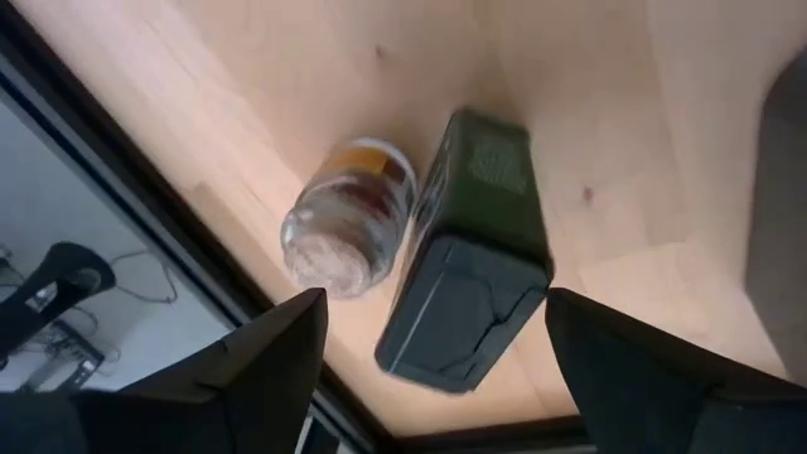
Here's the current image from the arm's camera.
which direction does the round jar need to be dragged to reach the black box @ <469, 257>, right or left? right
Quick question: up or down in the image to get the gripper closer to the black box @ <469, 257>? up
